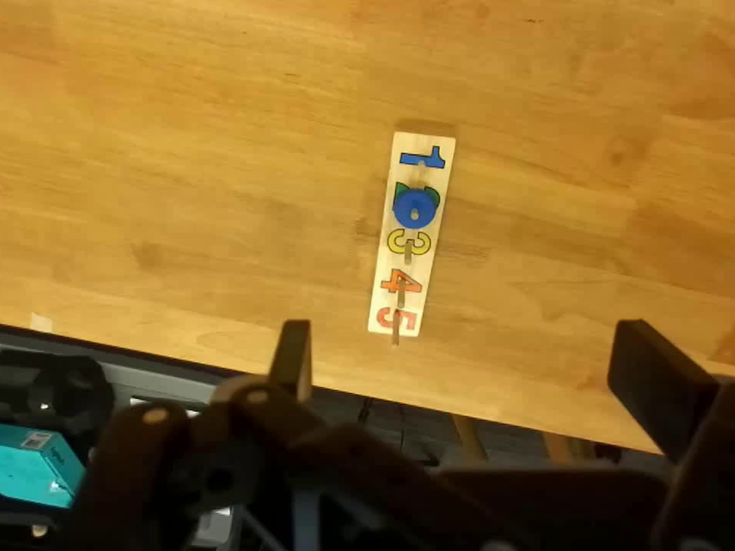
### What distance separates the table at pixel 178,191 from the camera (centimeters)? Digits only.
53.3

### Range to the wooden holder at pixel 419,265 (centimeters)? Digits only.
55.3

### Distance of the spot at 240,207 from the lens (centimeters)? Digits only.
53.8

### What's the z-distance of the spot at 494,237 from the camera (centimeters)? Digits only.
53.7

